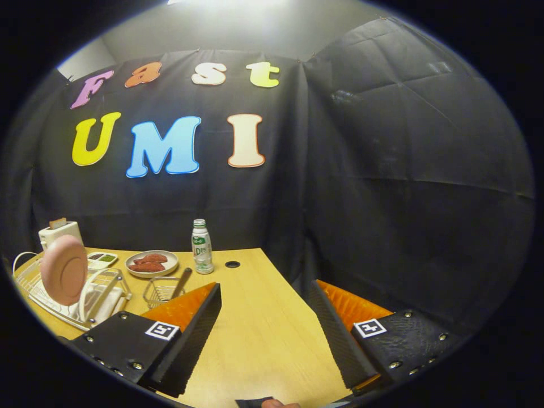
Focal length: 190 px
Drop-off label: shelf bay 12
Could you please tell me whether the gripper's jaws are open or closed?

The gripper's jaws are open.

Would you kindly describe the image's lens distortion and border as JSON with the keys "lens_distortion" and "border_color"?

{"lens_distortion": "fisheye", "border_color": "black"}

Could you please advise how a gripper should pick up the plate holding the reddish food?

Grip it gently by the rim and keep it level so the food doesn't slide off.

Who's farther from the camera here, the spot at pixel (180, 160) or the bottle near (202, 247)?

The spot at pixel (180, 160).

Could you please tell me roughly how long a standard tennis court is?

A standard tennis court is about 23.8 metres (78 feet) long.

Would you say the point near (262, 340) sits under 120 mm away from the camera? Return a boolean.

False

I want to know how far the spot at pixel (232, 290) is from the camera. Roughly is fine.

435 mm.

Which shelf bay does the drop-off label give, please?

The label gives shelf bay 12.

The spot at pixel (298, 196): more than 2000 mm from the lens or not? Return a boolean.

False

